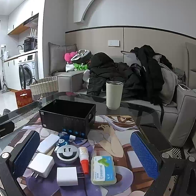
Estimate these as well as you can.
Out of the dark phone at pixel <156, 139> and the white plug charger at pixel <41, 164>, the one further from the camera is the dark phone.
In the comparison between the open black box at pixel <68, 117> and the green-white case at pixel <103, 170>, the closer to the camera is the green-white case.
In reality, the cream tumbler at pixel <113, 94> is 77 mm wide.
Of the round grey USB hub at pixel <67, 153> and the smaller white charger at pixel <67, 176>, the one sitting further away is the round grey USB hub.
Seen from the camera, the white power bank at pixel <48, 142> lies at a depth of 309 mm.
